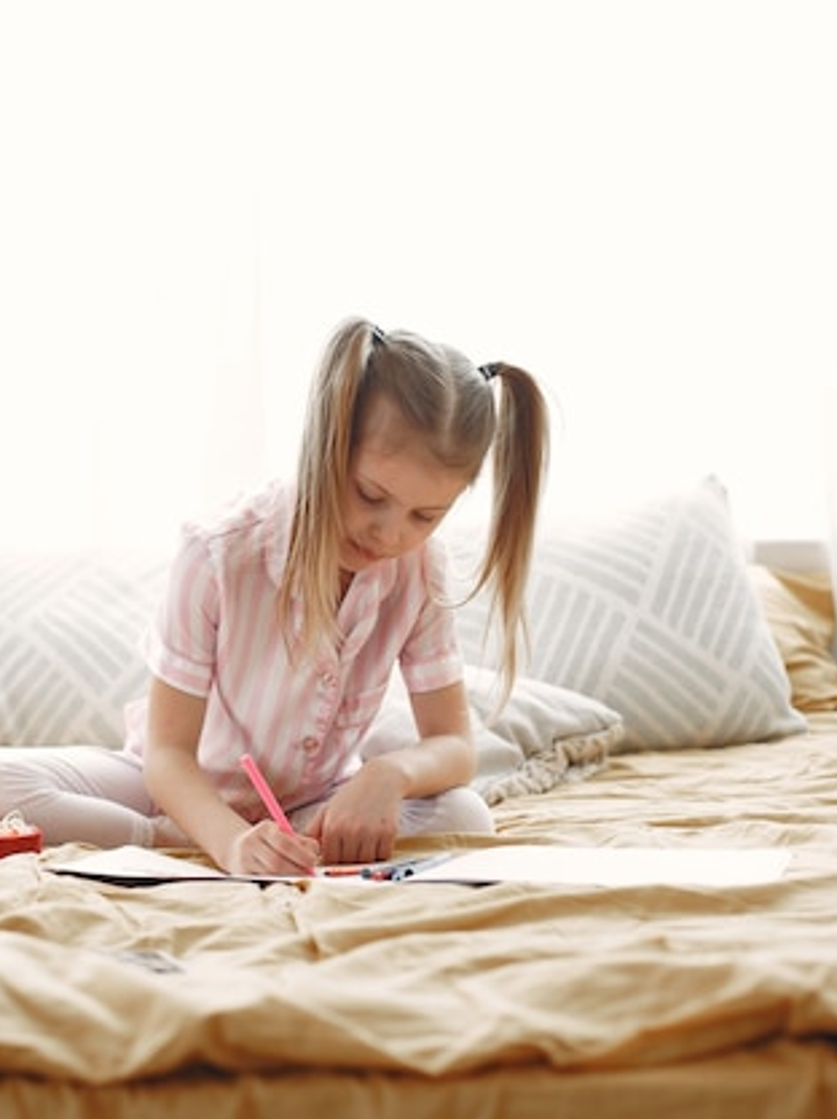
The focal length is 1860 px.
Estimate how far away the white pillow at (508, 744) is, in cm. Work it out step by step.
Edge pixels: (387, 690), (602, 767)
Physical size ≈ 26.7 cm
Size in pixels = sqrt((602 - 387)^2 + (767 - 690)^2) = 228 px
Depth = focal length * physical size / size in pixels = 1860 * 26.7 / 228 = 217.8 cm
